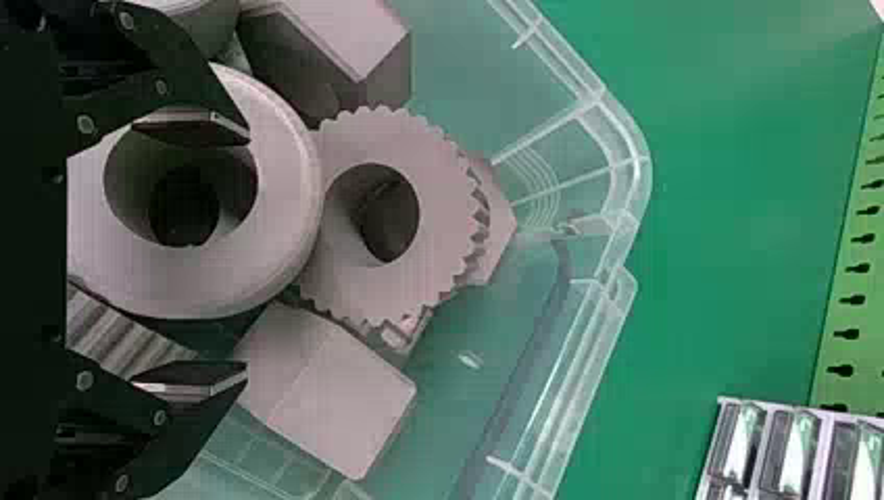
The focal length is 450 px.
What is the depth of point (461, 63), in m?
0.252
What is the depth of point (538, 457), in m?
0.187
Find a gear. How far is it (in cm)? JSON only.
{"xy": [403, 230], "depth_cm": 25.6}
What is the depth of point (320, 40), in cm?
21.5
